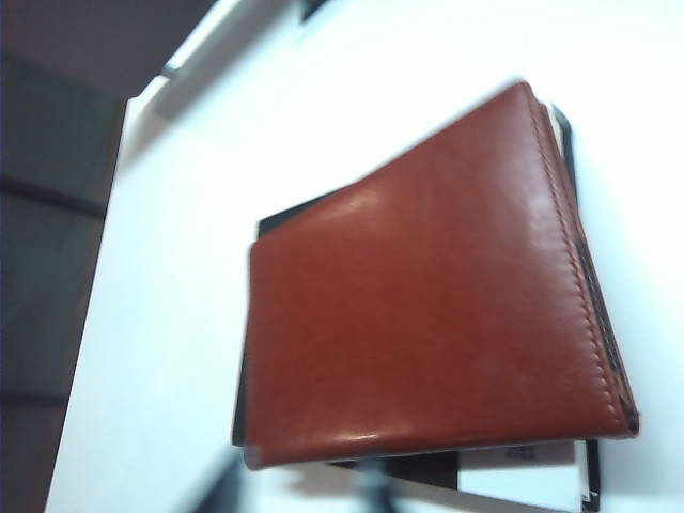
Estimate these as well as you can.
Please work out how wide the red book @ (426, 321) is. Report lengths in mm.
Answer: ~145 mm
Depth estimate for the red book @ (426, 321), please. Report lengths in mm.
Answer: ~221 mm
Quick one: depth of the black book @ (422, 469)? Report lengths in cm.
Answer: ~23.1 cm
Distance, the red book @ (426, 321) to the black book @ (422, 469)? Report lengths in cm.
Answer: ~7.2 cm
